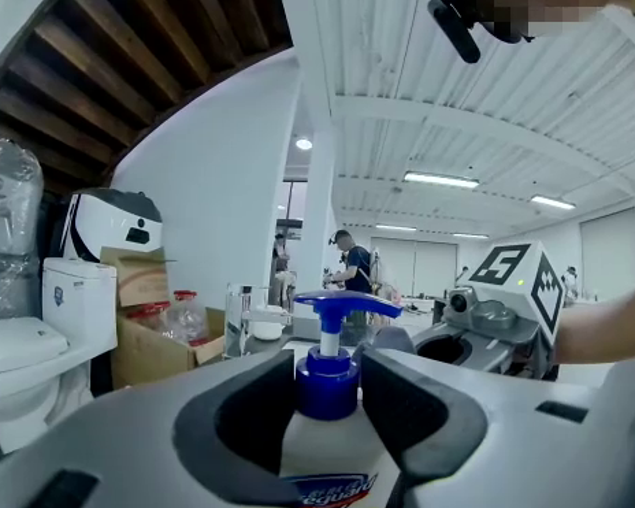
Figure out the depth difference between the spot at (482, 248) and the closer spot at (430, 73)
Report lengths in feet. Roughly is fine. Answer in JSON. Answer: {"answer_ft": 10}
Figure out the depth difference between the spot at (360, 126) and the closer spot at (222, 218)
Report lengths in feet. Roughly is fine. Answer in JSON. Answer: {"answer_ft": 4}
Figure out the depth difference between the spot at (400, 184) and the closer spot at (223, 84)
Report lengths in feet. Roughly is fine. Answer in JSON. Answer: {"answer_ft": 7}
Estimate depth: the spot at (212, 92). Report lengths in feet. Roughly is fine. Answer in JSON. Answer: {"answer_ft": 5}
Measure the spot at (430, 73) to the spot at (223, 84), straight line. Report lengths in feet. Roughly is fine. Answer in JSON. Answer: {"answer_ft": 6}
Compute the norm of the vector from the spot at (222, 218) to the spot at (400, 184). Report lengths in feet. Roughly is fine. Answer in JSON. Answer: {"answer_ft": 11}
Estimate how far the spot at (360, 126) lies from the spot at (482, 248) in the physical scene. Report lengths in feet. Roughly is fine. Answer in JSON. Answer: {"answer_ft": 15}
